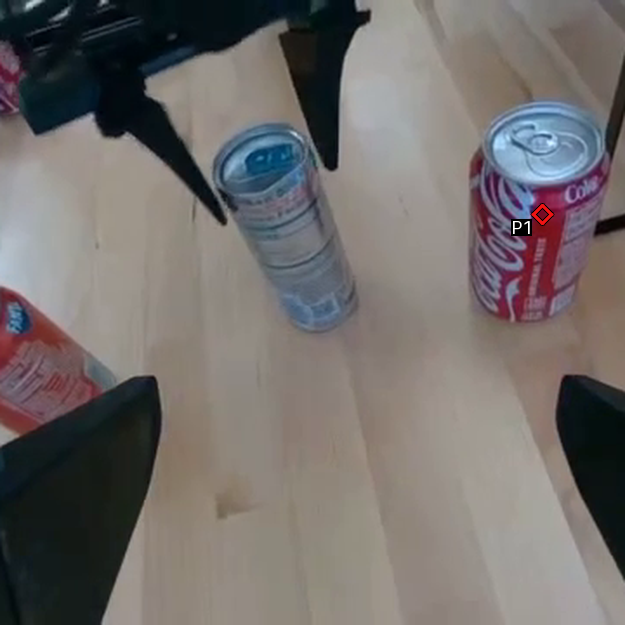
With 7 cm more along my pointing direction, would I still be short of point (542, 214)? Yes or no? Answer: Yes.
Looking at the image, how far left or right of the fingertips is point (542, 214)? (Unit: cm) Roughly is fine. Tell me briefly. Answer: Measured left/right from the fingertips, point (542, 214) sits 10 cm to the right.
